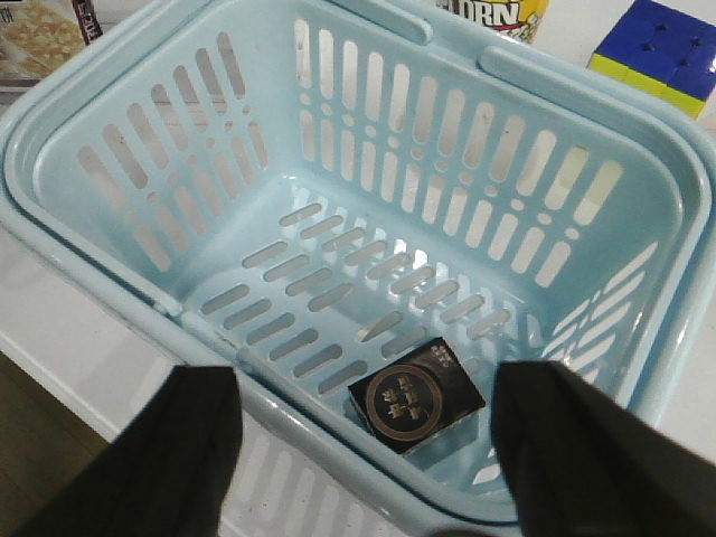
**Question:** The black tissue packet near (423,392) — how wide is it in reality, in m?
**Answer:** Somewhere near 0.051 m.

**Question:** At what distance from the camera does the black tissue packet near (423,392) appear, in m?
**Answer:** Its depth is about 0.357 m.

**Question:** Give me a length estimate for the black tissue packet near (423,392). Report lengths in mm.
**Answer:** I'd guess 73 mm.

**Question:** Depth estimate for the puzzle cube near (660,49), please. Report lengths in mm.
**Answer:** Around 429 mm.

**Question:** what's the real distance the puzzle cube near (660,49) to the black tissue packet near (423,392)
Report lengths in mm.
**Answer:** Straight line: 321 mm.

